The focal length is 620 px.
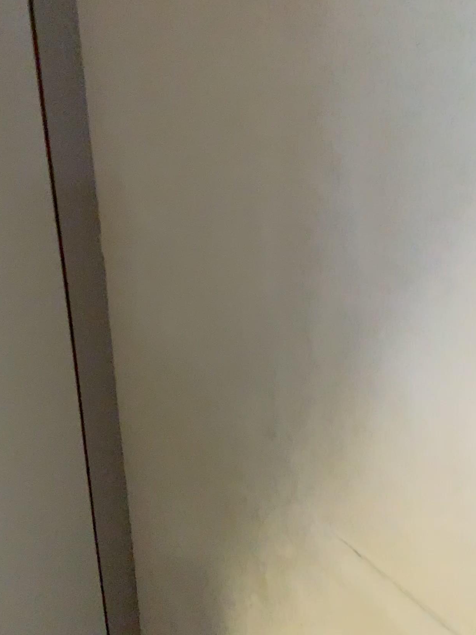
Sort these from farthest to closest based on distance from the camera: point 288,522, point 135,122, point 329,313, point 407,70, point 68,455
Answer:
point 68,455, point 135,122, point 288,522, point 329,313, point 407,70

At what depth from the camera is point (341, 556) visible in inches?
17.1

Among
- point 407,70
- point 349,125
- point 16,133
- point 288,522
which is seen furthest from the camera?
point 16,133

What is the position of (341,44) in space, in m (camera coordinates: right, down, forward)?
(0.06, -0.15, 0.33)

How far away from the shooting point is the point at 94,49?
61 centimetres

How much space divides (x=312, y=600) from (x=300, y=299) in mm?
241

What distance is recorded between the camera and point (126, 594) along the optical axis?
90 cm

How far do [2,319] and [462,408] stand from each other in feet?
1.70

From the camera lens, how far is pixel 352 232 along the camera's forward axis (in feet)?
1.15

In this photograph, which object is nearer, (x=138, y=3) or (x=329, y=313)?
(x=329, y=313)

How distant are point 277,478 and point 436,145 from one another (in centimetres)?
29

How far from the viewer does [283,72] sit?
1.22 ft

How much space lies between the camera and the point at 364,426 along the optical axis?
0.38m

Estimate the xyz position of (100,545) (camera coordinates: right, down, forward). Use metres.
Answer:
(-0.19, 0.31, 0.85)

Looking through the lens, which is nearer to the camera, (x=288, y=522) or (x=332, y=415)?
(x=332, y=415)

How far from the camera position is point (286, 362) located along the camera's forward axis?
44cm

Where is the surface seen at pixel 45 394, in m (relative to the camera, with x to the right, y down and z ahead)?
(-0.23, 0.09, 0.73)

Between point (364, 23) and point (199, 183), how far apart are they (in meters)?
0.21

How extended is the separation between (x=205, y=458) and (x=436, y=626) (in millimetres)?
281

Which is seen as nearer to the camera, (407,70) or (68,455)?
(407,70)

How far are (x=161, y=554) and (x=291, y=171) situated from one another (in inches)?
21.9

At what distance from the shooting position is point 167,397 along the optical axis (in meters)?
0.65

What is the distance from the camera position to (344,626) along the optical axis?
0.45 meters
